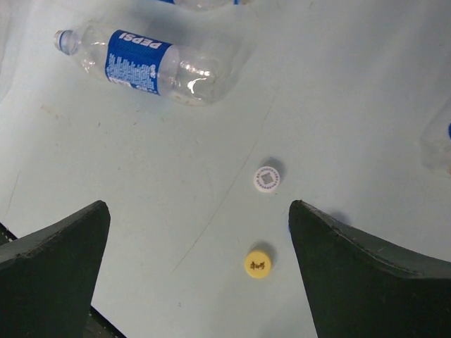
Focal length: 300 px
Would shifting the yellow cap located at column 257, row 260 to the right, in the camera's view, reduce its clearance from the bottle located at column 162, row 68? no
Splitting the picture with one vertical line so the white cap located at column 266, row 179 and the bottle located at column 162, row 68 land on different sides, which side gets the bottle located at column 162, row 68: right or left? left
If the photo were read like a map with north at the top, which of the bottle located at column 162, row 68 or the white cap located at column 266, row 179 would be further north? the bottle
